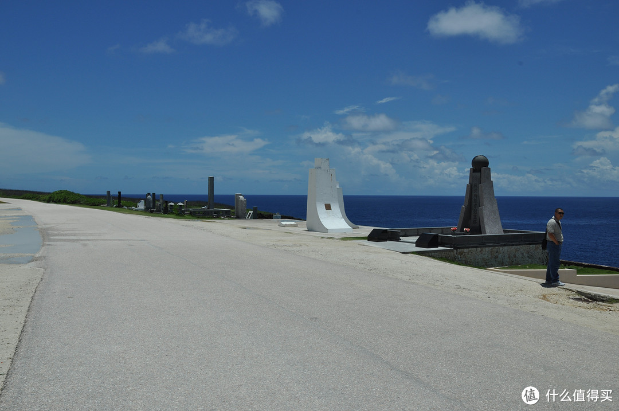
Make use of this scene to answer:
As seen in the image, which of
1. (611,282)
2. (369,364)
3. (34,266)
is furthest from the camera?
(611,282)

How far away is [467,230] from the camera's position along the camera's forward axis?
18.2 meters

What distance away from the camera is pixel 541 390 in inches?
158

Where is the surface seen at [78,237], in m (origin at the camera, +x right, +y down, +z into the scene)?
(-8.31, 1.16, 16.72)

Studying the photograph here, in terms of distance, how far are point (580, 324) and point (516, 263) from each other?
450 inches

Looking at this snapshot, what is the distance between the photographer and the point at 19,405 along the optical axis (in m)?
3.55

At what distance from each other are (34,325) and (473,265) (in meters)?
13.5

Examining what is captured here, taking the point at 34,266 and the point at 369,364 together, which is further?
the point at 34,266

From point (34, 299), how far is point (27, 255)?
5795mm

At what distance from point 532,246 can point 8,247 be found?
17688 mm

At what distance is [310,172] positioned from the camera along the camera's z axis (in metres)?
24.3

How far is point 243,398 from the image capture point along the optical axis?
146 inches

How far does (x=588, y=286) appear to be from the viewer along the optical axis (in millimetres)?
13273

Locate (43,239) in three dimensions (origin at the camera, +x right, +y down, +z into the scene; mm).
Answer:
(-9264, 1177, 16156)

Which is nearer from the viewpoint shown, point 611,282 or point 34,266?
point 34,266

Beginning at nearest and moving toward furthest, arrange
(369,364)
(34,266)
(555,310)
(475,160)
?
(369,364)
(555,310)
(34,266)
(475,160)

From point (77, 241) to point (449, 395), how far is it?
14747 mm

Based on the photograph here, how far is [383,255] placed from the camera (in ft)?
44.7

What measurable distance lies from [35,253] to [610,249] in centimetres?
4927

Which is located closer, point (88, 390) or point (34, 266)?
point (88, 390)

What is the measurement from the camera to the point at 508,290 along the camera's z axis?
29.9ft

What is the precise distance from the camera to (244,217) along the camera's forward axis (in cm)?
3412

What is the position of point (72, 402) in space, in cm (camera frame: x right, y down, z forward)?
(-184, 152, 360)
